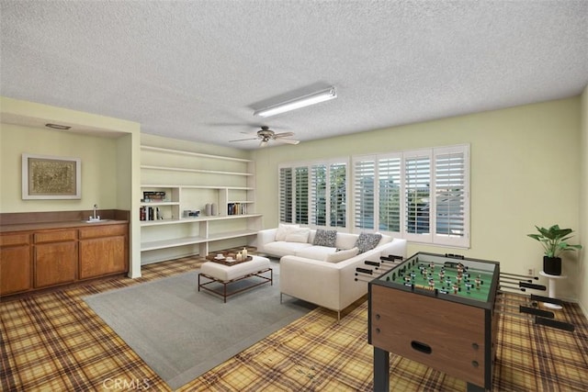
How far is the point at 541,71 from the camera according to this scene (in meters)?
2.76

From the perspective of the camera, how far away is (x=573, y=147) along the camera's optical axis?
3.52 meters

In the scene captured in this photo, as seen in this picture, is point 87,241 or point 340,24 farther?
point 87,241

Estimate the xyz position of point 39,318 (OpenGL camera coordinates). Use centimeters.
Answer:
(-293, -141, -314)

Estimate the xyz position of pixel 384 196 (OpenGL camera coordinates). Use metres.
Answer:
(1.69, 0.00, -5.09)

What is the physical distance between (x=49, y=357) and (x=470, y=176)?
18.1 ft

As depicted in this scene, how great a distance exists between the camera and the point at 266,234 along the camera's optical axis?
19.3 ft

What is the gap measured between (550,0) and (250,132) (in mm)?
4419

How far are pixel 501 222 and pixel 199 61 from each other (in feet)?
14.8

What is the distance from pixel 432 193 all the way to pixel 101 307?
5.07 meters

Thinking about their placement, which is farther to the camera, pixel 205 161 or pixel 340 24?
pixel 205 161

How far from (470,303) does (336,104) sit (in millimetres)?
2948

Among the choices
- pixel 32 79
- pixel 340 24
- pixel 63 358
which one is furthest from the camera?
pixel 32 79

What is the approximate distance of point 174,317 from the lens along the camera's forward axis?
10.5 ft

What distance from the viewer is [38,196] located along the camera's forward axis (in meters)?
4.30

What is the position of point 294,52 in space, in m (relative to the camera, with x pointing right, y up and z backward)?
(0.00, 1.26, -2.40)

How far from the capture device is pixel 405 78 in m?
2.94

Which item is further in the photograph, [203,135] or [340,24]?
[203,135]

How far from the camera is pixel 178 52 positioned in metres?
2.41

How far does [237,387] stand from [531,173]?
446cm

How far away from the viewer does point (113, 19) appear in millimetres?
1959

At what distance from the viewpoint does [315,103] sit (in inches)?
140

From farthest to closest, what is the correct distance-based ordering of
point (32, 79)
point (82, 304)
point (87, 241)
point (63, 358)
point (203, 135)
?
point (203, 135) → point (87, 241) → point (82, 304) → point (32, 79) → point (63, 358)
